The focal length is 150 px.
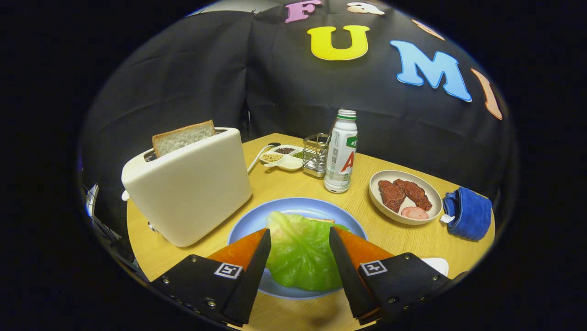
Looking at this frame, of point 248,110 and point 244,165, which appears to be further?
point 248,110

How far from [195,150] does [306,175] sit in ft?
0.981

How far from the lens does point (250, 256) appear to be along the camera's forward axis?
0.086 m

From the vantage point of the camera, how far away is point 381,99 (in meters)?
0.440

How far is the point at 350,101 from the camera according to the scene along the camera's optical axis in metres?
0.512

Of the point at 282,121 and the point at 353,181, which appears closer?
the point at 353,181

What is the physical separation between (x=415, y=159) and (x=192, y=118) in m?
1.104

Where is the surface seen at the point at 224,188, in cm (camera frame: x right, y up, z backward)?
(-12.2, -3.8, -22.4)

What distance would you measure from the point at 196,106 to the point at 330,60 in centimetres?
72.4

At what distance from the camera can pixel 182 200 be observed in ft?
0.502

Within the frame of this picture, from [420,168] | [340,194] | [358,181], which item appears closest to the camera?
[340,194]

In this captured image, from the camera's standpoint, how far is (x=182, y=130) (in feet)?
0.536

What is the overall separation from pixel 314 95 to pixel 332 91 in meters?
0.092

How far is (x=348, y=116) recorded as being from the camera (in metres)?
0.251

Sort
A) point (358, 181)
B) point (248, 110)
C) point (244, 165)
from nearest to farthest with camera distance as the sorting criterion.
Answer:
1. point (244, 165)
2. point (358, 181)
3. point (248, 110)

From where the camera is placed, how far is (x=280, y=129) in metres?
0.776

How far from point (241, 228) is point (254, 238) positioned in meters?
0.100

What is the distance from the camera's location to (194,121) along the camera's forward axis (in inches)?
24.76

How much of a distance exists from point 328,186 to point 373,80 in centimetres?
50.6

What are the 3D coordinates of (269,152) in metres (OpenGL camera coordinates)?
(-0.097, 0.062, -0.491)

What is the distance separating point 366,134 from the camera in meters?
0.542

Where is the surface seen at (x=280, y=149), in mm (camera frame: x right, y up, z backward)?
(-64, 81, -543)

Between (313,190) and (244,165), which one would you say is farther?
(313,190)
